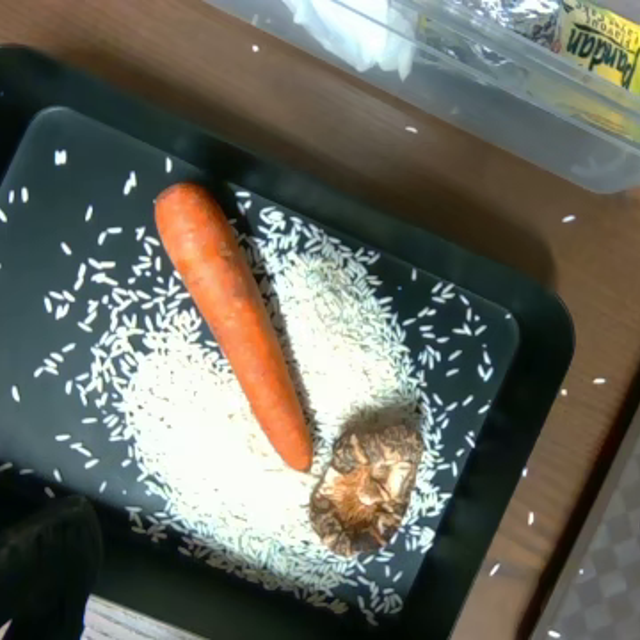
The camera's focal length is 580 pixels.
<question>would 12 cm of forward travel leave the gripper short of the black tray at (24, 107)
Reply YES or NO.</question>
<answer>YES.</answer>
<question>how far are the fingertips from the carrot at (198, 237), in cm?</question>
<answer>17.4 cm.</answer>
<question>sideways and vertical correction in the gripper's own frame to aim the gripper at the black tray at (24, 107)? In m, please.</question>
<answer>Left: 0.153 m and up: 0.046 m.</answer>
